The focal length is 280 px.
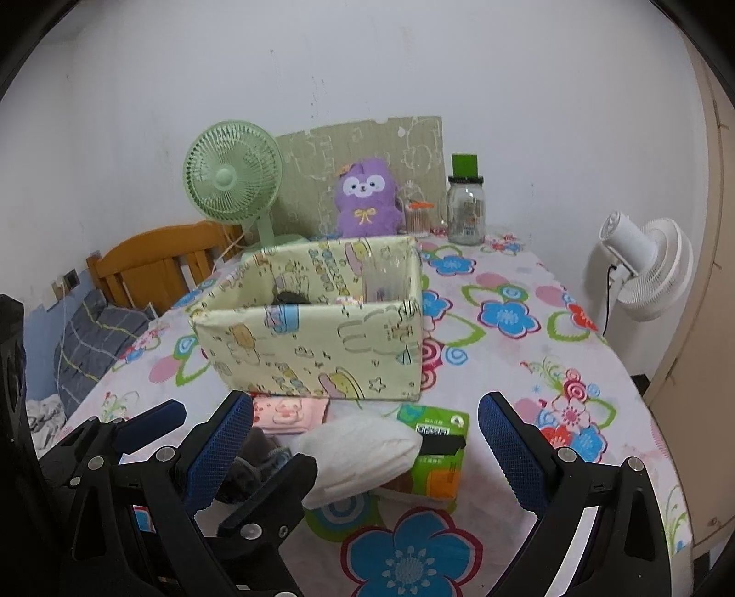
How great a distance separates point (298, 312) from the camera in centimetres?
19.2

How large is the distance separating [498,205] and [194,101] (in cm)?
88.6

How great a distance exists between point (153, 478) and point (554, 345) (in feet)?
1.11

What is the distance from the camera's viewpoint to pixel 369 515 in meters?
0.15

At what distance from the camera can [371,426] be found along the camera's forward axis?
0.546 ft

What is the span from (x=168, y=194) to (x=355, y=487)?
3.136 ft

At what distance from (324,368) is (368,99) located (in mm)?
618

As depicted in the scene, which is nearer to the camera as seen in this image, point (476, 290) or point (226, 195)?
point (476, 290)

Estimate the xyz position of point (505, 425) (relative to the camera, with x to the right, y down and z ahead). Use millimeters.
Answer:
(49, 39, 86)

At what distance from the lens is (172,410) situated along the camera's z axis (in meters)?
0.14

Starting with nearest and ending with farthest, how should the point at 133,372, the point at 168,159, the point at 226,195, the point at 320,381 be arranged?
the point at 320,381
the point at 133,372
the point at 226,195
the point at 168,159

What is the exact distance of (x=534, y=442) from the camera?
7.1 centimetres

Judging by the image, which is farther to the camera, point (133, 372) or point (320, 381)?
point (133, 372)

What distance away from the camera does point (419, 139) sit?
0.56 meters

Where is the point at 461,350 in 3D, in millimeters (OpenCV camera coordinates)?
(100, 36, 280)

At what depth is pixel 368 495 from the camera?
165mm

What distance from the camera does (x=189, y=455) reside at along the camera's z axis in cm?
6.6

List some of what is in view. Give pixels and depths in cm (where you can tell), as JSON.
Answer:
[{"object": "white folded cloth", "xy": [363, 452], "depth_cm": 14.5}, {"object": "green carton", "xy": [452, 423], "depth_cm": 18.2}, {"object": "yellow cartoon-print fabric box", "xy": [317, 339], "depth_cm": 20.2}, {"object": "white floor fan", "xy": [643, 271]}, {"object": "pink tissue pack", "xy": [287, 409], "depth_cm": 22.7}, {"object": "grey drawstring pouch", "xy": [251, 464], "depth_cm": 16.3}]
